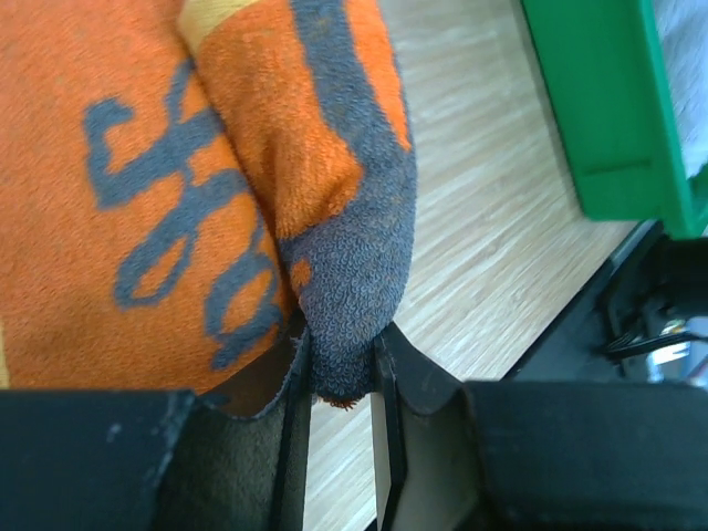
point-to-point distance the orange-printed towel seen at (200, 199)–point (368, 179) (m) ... 0.052
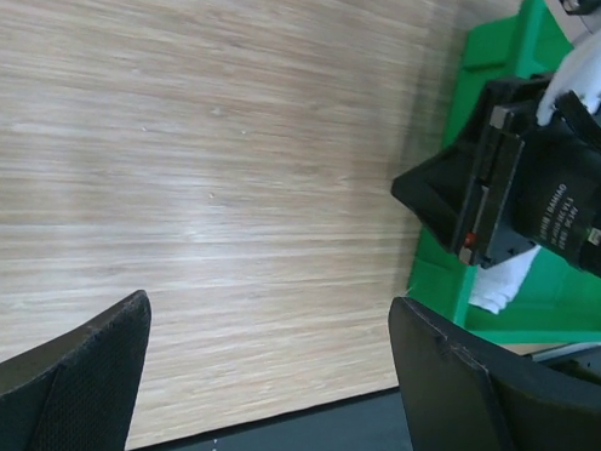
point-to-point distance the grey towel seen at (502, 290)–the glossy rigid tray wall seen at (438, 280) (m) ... 0.054
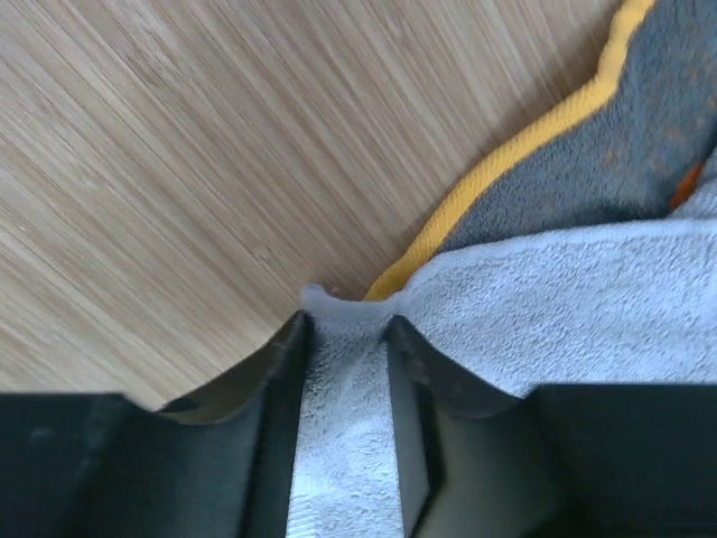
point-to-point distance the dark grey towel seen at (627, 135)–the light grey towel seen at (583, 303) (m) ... 0.056
